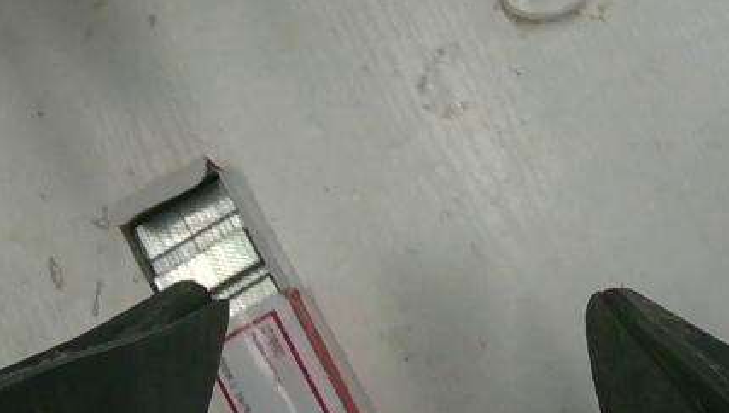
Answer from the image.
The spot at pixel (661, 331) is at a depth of 4.3 inches.
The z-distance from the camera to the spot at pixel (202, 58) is 10.2 inches.
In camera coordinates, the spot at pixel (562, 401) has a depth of 9.2 inches.
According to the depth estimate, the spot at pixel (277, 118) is 10.0 inches from the camera.
